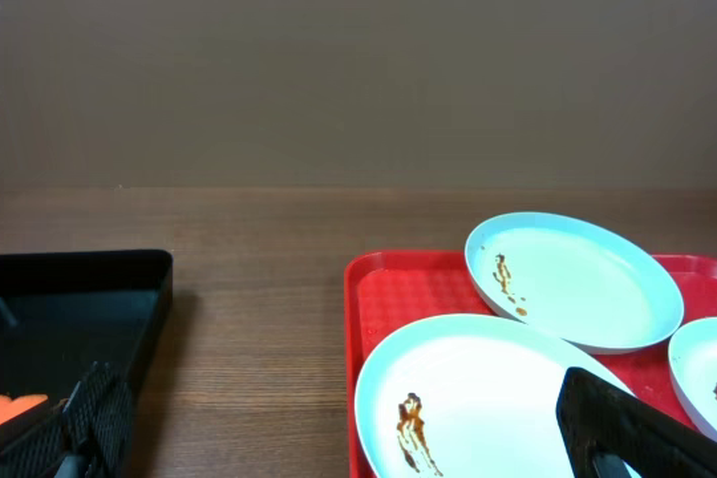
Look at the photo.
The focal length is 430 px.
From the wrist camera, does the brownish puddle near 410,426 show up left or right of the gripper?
right
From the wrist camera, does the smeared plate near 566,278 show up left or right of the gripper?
right
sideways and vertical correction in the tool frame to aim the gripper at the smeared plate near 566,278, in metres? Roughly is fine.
right: 0.21, down: 0.14
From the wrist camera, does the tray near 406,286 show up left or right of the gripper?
right
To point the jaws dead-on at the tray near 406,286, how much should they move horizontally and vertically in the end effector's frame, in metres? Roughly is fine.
right: 0.06, down: 0.15
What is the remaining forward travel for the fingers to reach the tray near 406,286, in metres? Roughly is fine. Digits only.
0.28
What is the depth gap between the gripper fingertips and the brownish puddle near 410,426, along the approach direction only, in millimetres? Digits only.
126
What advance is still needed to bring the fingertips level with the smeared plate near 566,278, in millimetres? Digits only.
287
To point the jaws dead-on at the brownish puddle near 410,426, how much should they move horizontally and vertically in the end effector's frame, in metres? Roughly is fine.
right: 0.04, down: 0.16
